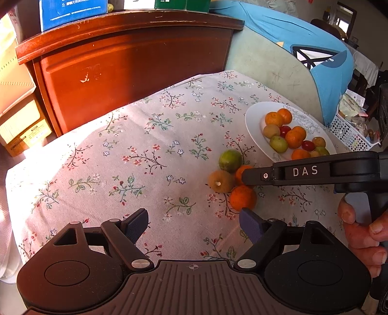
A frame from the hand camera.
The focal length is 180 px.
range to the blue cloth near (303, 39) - 274 mm
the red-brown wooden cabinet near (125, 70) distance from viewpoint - 264 mm
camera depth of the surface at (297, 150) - 243 mm
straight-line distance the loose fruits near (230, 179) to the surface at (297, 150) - 127 mm
